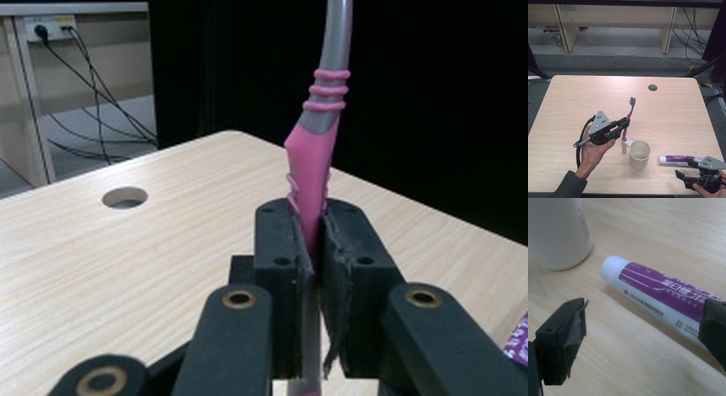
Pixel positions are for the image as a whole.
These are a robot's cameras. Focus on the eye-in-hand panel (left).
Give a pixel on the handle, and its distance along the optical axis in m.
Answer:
[315,156], 0.093 m

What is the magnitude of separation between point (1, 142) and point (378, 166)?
166.2 cm

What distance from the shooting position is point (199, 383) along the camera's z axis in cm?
5.3

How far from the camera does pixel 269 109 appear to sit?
4.044 ft

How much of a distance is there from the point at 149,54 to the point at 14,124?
596mm

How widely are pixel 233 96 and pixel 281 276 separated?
1289 mm

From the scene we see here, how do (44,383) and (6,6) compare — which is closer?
(44,383)

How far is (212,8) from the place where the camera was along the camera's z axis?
1.162 m

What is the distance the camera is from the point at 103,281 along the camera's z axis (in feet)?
1.161

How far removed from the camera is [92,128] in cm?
202.8

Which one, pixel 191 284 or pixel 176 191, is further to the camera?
pixel 176 191

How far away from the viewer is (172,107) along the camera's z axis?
1.512m

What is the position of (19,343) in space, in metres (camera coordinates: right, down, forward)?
(-0.172, 0.103, 0.292)

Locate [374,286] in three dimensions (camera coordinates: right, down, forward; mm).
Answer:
(21, 17, 76)

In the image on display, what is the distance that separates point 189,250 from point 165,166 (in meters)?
0.186

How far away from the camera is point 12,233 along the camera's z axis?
1.317ft

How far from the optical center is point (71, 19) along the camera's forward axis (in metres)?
1.456

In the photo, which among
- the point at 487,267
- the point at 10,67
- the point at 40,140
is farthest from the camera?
the point at 40,140
